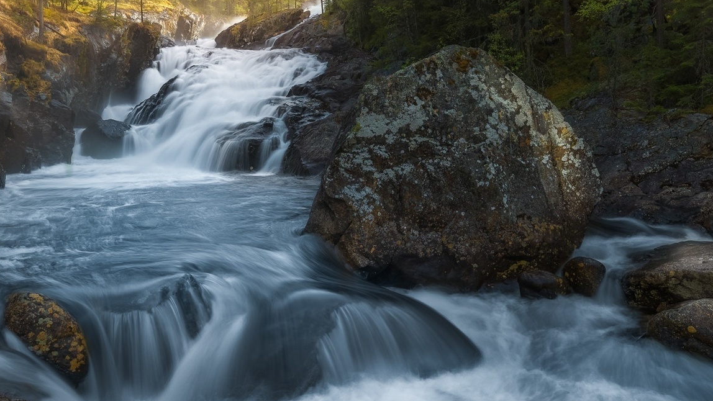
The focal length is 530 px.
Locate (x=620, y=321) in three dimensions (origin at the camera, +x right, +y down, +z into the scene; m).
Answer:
(3.78, 1.72, 7.55)

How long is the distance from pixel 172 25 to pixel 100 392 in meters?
55.7

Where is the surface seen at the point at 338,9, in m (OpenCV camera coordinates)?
(-1.21, -13.48, 36.40)

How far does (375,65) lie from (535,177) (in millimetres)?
15399

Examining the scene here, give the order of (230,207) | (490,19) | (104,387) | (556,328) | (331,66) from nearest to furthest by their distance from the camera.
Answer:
(104,387), (556,328), (230,207), (490,19), (331,66)

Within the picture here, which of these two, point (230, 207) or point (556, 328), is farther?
point (230, 207)

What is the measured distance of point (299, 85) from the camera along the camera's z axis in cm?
2658

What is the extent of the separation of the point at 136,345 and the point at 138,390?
0.62 metres

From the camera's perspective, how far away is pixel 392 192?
855 cm

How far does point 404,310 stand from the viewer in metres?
7.58

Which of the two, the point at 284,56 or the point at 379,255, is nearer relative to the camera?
the point at 379,255

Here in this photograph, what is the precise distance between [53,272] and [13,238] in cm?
269

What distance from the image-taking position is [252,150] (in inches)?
788

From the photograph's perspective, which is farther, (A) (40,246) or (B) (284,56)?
(B) (284,56)

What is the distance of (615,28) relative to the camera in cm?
1458

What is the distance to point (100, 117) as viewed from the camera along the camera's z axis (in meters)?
26.6

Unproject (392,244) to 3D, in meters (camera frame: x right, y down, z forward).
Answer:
(0.58, 0.69, 8.49)

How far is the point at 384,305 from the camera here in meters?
7.59

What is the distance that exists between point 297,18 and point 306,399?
43.2 m

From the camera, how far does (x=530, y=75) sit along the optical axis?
16179mm

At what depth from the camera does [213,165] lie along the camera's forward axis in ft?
66.8

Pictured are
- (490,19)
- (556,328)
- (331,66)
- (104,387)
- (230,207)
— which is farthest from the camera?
(331,66)

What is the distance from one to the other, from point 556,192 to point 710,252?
230 cm
